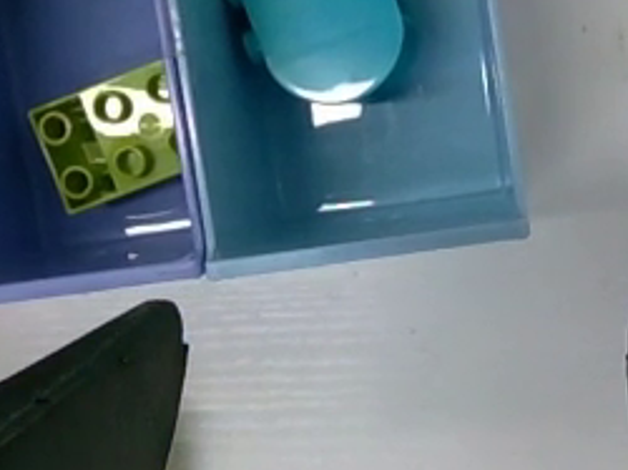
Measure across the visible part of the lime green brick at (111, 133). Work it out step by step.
True size ≈ 3.2 cm
Edge pixels: (93, 85), (135, 193)
Apparent size = √((135 - 93)² + (193 - 85)²) = 116 px
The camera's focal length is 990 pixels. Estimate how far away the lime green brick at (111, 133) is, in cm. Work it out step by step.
Distance from the camera = focal length · true size / apparent size = 990 · 3.2 / 116 = 27.3 cm
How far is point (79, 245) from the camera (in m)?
0.294
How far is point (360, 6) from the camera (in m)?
0.253
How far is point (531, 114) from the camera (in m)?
0.289
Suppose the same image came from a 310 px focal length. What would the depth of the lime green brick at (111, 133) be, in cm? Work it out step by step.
Distance from the camera = focal length · true size / apparent size = 310 · 3.2 / 116 = 8.6 cm
